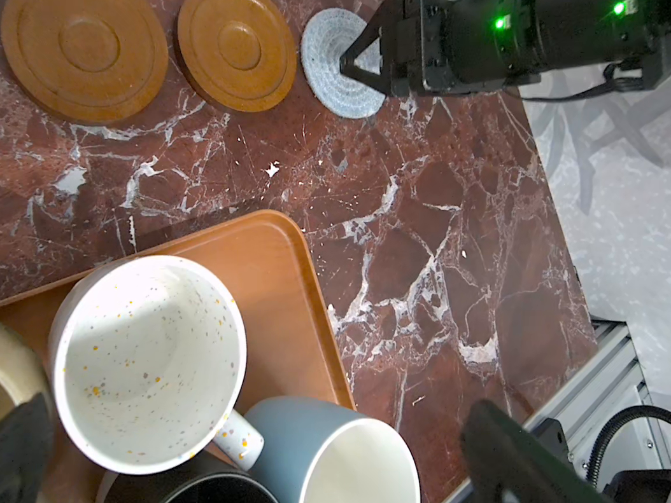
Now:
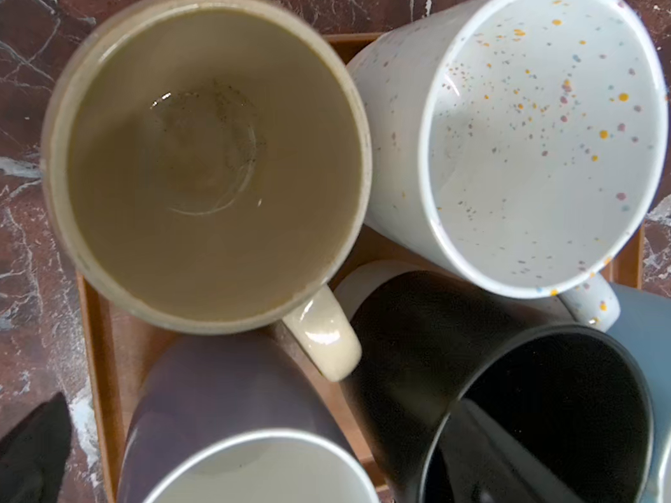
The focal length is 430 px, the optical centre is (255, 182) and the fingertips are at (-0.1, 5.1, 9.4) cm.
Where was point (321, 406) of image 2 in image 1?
out of view
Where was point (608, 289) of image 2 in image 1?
[246, 427]
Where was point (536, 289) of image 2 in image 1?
[180, 456]
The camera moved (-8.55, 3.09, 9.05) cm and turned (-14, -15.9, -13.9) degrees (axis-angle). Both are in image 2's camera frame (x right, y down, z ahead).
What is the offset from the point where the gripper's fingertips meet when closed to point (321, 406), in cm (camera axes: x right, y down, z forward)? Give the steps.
Match in image 1: out of view, so can't triangulate
Depth by eye ≈ 15.4 cm
Right of the camera ≈ 2.4 cm
Down from the camera ≈ 7.5 cm
From the fingertips = (right, down, depth) − fingertips = (2.4, 7.5, 15.4) − (-0.1, 5.1, 9.4) = (2.5, 2.4, 6.0) cm
Between the fingers? no
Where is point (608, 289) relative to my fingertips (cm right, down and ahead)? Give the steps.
Match in image 1: (246, 427)
Lens distortion: small
Without the rotation = (246, 427) rotated by (14, 15.9, 13.9) degrees = (319, 311)
Disparity in x = 319 − 608 = -289 px
Pixels from centre = 319 − 255 = 64 px
Depth = (focal length × move right − pixels from centre × move ahead) / disparity = (430 × (-8.55) − 64 × 9.05) / (-289) = (-3676.5 − 579.2) / (-289) = -4255.7 / (-289) = 14.7 cm
Right of the camera ≈ 12.1 cm
Down from the camera ≈ 3.4 cm
From the fingertips = (right, down, depth) − fingertips = (12.1, 3.4, 14.7) − (-0.1, 5.1, 9.4) = (12.2, -1.7, 5.3) cm
Between the fingers? no
